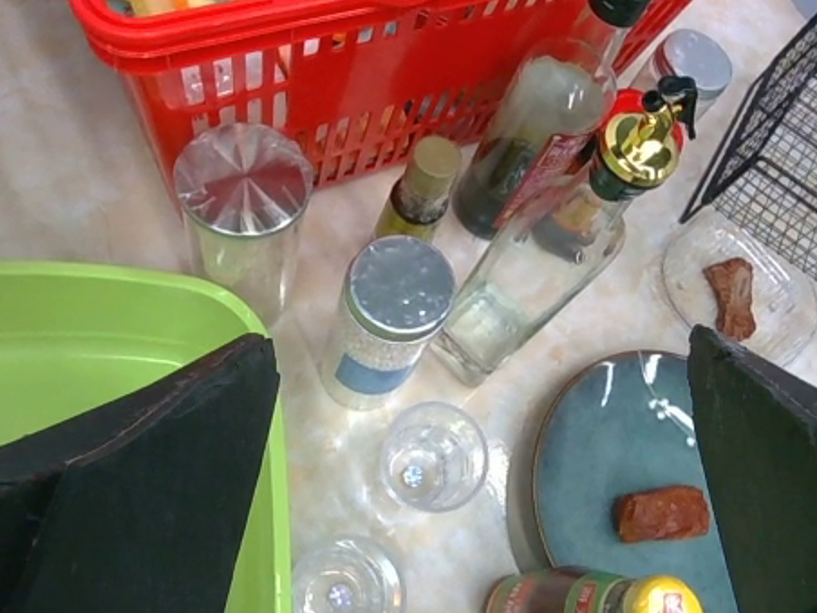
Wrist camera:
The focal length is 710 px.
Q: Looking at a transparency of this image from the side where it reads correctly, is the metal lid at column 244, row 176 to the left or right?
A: left
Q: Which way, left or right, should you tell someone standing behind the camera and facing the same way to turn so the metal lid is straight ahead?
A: left
